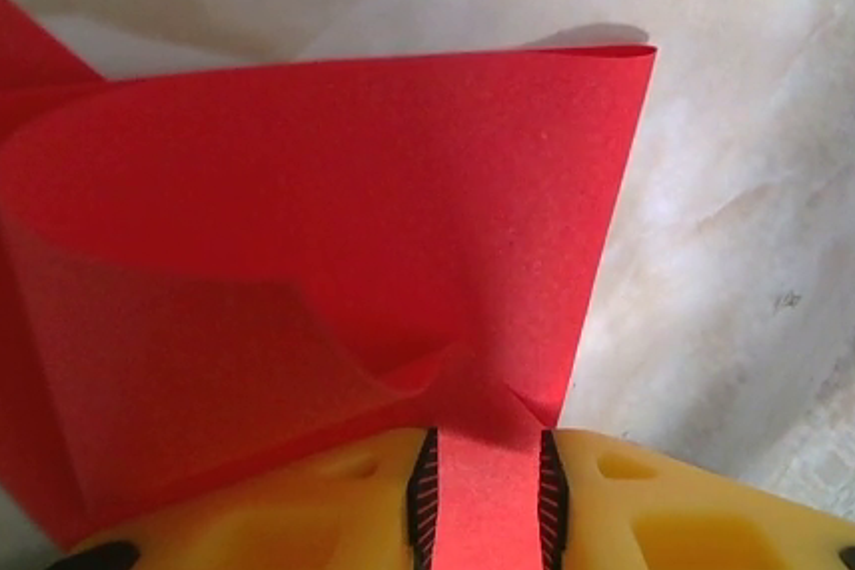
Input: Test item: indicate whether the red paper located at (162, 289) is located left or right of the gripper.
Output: Left, no doubt.
